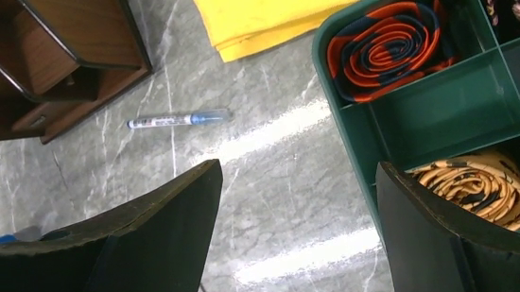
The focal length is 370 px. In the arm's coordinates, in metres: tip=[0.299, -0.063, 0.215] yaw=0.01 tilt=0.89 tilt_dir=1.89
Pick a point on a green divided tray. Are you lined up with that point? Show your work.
Green divided tray: at (513, 87)
Where the gripper would land, going straight down: (385, 134)
Gap right in the image ≈ 0.095 m
Gap up in the image ≈ 0.038 m
Image right, in the arm's axes = (cos(yaw), sin(yaw)) = (cos(0.01), sin(0.01)) = (1.000, 0.010)
Image up, in the arm's axes = (-sin(yaw), cos(yaw)) = (-0.010, 1.000)
Move = gap right × image right + gap up × image up = 0.095 × (1.000, 0.010) + 0.038 × (-0.010, 1.000) = (0.095, 0.039) m
New position = tip + move = (0.299, -0.063) + (0.095, 0.039) = (0.394, -0.024) m
Distance to move = √(0.095² + 0.039²) = 0.103 m
Lined up (within 0.02 m)? 0.103 ≥ 0.02, so no
